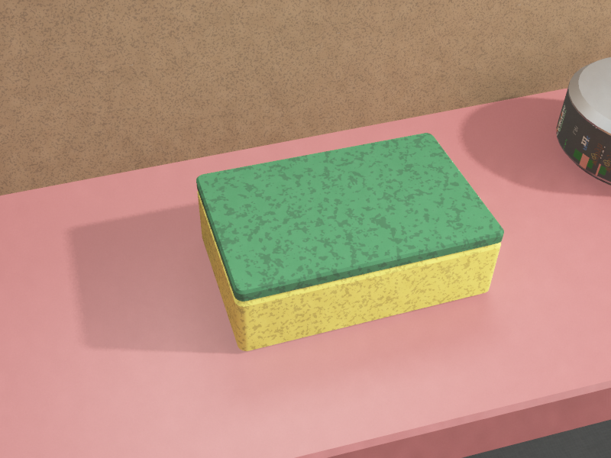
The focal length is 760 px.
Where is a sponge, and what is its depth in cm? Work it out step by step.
Pixel: (344, 238)
Edges: (211, 266), (480, 199)
Size in the image = √((480 - 211)² + (266 - 199)²) = 277 px
Actual size ≈ 11.8 cm
Depth = focal length · actual size / size in the image = 760 · 11.8 / 277 = 32.4 cm
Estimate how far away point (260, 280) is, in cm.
28.8
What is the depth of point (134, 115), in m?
0.372
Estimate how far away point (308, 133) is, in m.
0.416
